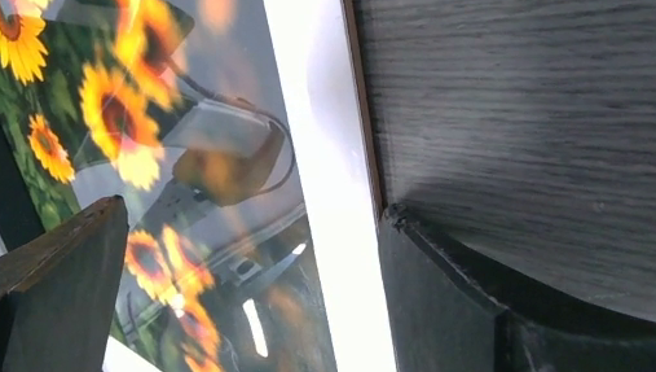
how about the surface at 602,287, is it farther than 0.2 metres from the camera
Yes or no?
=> no
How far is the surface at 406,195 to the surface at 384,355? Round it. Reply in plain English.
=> It's about 0.06 metres.
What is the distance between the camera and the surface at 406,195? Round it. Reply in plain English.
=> About 0.15 metres.
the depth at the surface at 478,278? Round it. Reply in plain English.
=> 0.10 metres from the camera.
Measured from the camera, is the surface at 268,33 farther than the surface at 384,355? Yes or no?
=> no
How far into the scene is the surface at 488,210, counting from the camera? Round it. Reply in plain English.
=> The camera is 0.13 metres from the surface at 488,210.
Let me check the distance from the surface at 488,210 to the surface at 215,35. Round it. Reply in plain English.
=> I get 0.09 metres.
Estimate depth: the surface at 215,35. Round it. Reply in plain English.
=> 0.16 metres.
